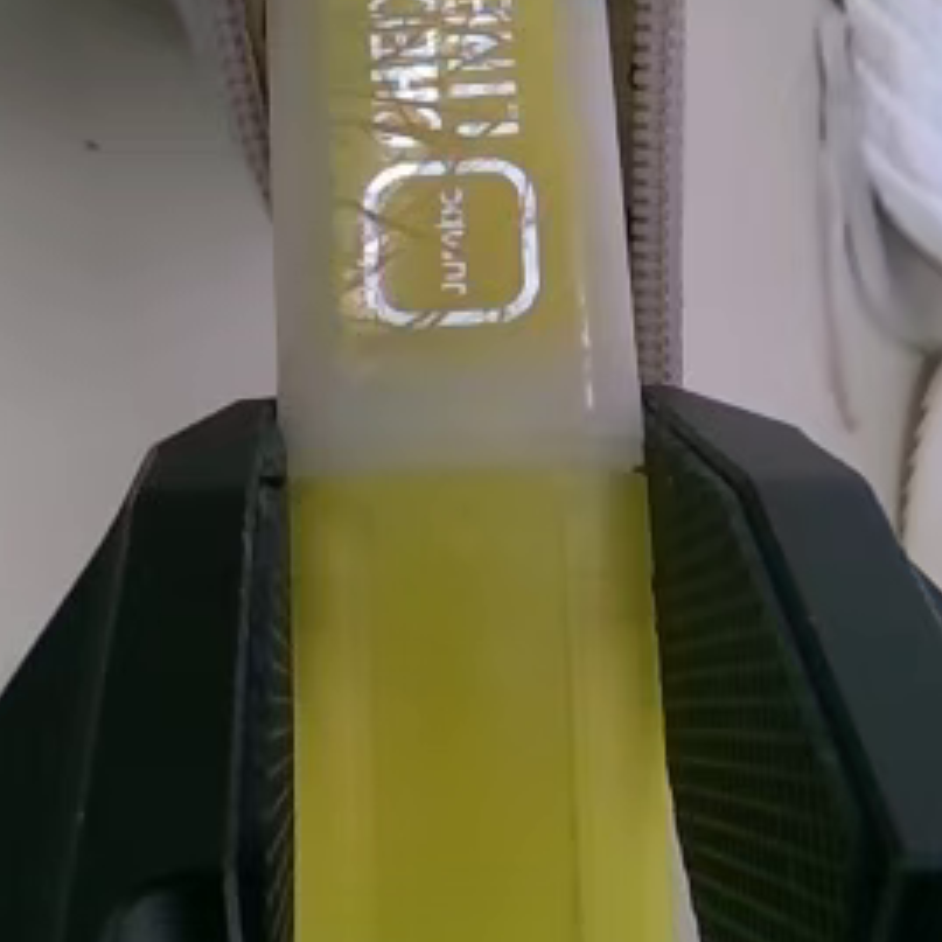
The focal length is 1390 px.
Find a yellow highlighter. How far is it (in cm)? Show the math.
Location: (435, 127)
Endpoints: (279, 265), (612, 255)
Size in pixels = √((612 − 279)² + (265 − 255)²) = 333 px
Real size ≈ 2.3 cm
Depth = focal length × real size / size in pixels = 1390 × 2.3 / 333 = 9.6 cm
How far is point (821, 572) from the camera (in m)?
0.070
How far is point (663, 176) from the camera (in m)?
0.109
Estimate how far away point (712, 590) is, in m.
0.078
